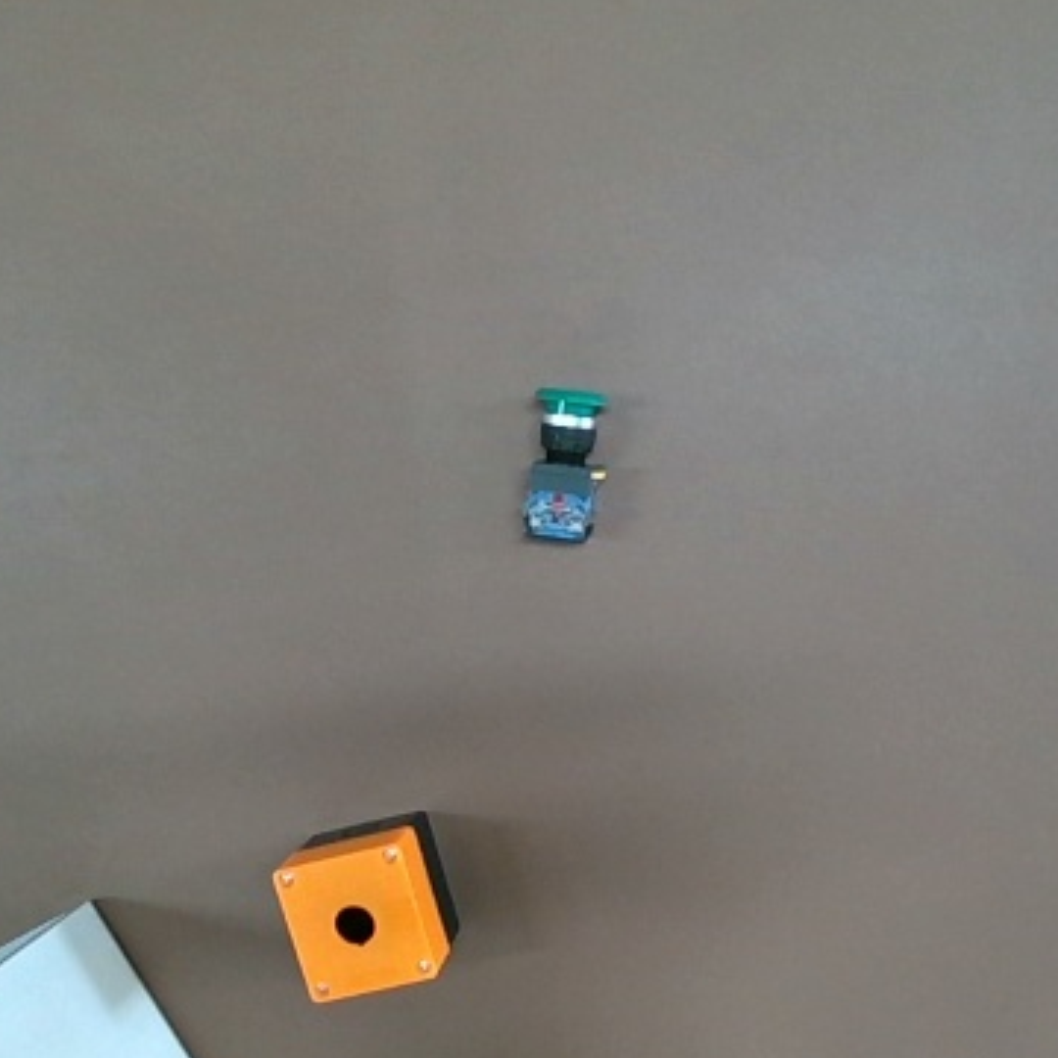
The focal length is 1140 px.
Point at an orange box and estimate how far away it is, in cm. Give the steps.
Location: (371, 915)
Opposite edges: (291, 932), (449, 885)
Span in the image = sqrt((449 - 291)**2 + (932 - 885)**2) = 165 px
Actual span ~ 8.9 cm
Depth = focal length * actual span / span in the image = 1140 * 8.9 / 165 = 61.5 cm
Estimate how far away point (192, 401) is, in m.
0.622
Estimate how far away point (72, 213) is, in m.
0.606
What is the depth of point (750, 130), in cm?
59.0
